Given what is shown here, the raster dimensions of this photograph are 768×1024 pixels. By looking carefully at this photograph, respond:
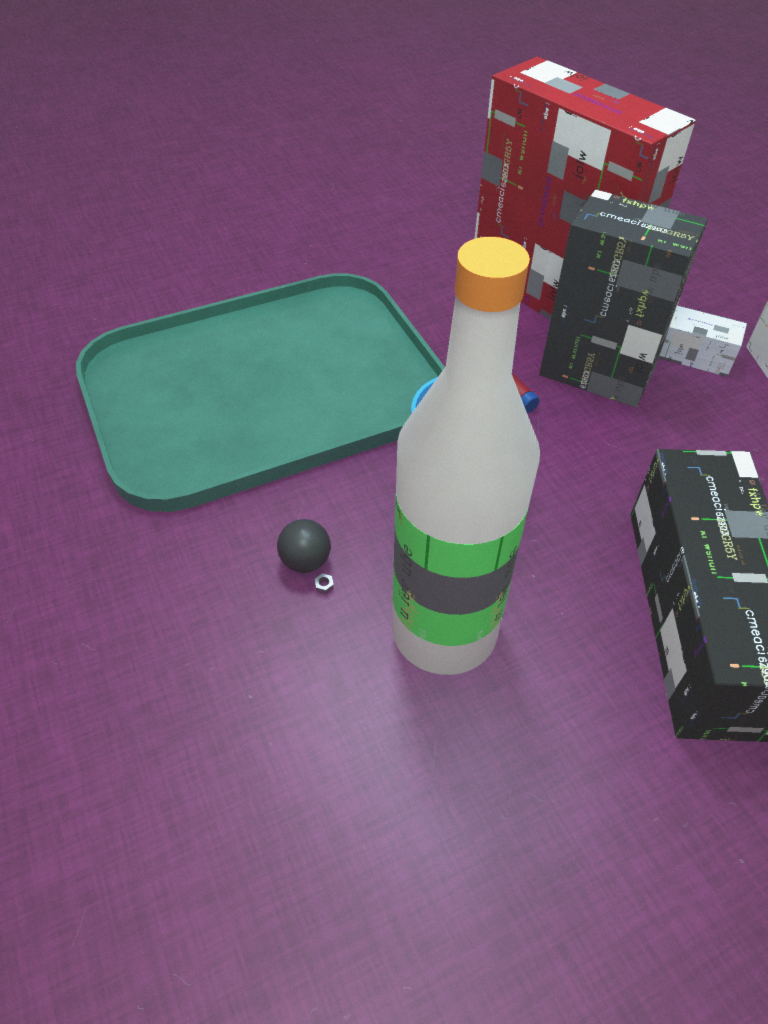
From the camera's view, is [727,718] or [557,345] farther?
[557,345]

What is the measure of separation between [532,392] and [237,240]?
15.58 inches

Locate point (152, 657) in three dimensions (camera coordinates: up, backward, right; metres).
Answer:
(-0.101, -0.546, -0.161)

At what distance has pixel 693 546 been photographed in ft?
1.685

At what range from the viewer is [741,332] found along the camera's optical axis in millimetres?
717

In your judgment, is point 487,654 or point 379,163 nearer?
point 487,654

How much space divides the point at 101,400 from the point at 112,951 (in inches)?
17.69

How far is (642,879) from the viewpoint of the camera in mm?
458

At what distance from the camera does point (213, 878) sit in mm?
456

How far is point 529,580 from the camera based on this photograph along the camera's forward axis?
589 mm

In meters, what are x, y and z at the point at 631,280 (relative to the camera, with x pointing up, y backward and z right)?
(0.184, -0.624, 0.197)

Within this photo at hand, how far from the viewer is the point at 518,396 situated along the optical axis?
1.270ft

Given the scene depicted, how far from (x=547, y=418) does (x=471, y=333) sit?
0.370 m

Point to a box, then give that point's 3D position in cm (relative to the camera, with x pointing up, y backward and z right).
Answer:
[703,341], at (15.6, -71.9, 29.2)

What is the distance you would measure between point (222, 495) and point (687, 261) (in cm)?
40.2

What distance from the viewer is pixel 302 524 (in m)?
0.571

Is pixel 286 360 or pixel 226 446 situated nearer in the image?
pixel 226 446

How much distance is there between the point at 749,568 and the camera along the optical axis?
1.650 ft
